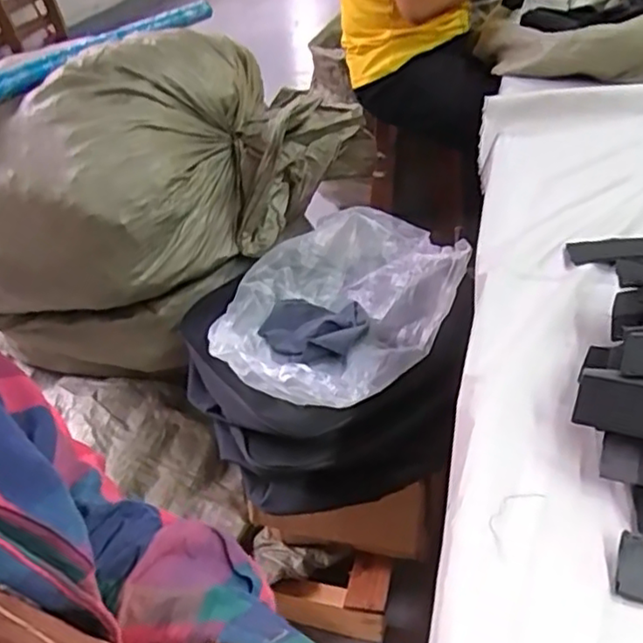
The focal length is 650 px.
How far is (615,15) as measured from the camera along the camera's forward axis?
3.910ft

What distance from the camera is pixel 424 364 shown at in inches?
38.90

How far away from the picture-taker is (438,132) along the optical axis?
4.946ft

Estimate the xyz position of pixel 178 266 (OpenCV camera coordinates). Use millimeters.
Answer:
(-262, -102, 1187)

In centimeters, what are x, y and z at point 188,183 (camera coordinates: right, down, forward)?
(-23.8, -24.6, 115.5)

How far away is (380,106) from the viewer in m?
1.584

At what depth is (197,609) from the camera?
0.941ft

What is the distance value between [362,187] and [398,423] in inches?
50.16

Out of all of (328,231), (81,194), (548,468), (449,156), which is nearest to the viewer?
(548,468)

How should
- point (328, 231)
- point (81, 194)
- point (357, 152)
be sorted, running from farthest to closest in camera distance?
point (357, 152), point (328, 231), point (81, 194)

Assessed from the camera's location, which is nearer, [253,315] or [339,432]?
[339,432]

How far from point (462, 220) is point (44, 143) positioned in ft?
3.869

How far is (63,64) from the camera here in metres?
1.182

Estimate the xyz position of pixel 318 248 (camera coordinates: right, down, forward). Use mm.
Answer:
(-5, -128, 1134)

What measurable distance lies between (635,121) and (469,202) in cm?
69.5

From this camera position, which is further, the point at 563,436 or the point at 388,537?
the point at 388,537

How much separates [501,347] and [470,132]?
92.5 cm

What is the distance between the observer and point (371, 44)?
1498 millimetres

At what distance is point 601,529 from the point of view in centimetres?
44.2

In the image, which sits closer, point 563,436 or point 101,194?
point 563,436

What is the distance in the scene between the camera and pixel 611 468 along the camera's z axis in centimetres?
46.9

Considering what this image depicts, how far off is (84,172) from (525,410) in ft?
2.694

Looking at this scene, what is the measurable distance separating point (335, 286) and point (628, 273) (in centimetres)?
60.1
